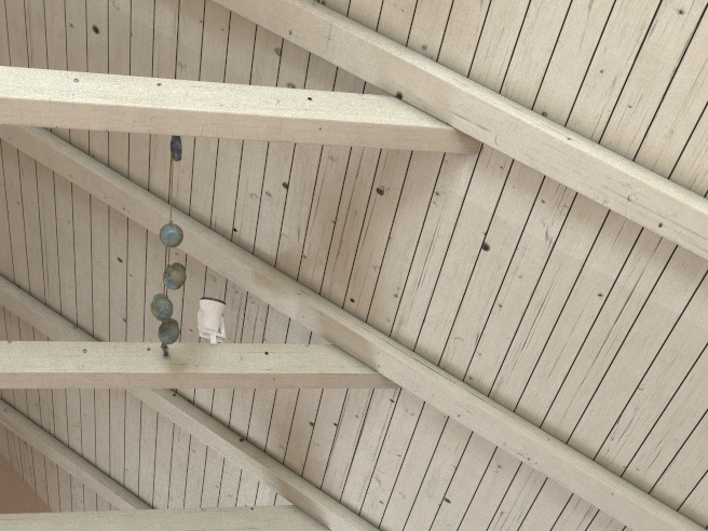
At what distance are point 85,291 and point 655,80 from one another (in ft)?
5.44

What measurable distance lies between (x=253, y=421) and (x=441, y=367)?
673 millimetres

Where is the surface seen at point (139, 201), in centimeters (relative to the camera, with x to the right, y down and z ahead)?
(-49, -14, 221)

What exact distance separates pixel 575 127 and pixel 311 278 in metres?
0.71

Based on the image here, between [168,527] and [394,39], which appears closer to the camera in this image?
[394,39]

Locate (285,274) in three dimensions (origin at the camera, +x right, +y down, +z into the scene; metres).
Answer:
(-0.15, 0.02, 2.11)

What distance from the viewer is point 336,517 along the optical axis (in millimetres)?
2361

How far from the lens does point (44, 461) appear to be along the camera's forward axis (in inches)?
128

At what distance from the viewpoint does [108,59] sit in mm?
2119

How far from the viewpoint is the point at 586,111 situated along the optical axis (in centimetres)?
155

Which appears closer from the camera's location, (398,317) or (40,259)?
(398,317)

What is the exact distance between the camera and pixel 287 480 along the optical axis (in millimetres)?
2413

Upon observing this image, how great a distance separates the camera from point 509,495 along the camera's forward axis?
203 centimetres

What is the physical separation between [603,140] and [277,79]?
65 centimetres

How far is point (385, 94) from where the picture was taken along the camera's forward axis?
1.75 meters

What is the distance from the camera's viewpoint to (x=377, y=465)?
7.34 feet

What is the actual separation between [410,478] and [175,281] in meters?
0.82

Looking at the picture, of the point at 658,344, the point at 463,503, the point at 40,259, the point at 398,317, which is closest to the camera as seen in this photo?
the point at 658,344

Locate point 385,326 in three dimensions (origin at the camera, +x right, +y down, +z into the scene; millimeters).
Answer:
(67, 129, 2011)

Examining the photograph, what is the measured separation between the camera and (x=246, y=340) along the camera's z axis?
2296mm

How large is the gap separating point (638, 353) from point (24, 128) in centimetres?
152

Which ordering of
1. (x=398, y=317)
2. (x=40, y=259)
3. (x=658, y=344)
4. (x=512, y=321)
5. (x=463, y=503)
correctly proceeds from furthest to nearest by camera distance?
(x=40, y=259), (x=463, y=503), (x=398, y=317), (x=512, y=321), (x=658, y=344)

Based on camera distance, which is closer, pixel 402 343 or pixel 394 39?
pixel 394 39
